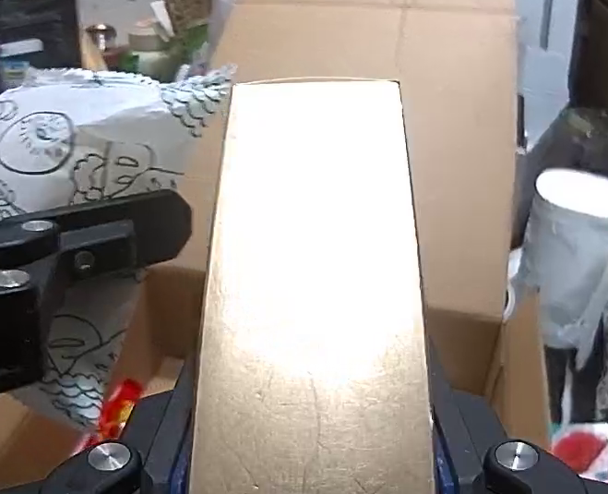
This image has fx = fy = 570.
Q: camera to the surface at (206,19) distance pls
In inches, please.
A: Looks like 24.4 in.
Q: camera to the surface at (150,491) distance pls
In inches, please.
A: Looks like 3.2 in.
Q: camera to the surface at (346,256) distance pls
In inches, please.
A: Looks like 4.4 in.
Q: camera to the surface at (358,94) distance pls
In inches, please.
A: Looks like 5.3 in.
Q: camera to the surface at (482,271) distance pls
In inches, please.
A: Looks like 12.7 in.
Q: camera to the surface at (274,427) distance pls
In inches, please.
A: Looks like 3.6 in.
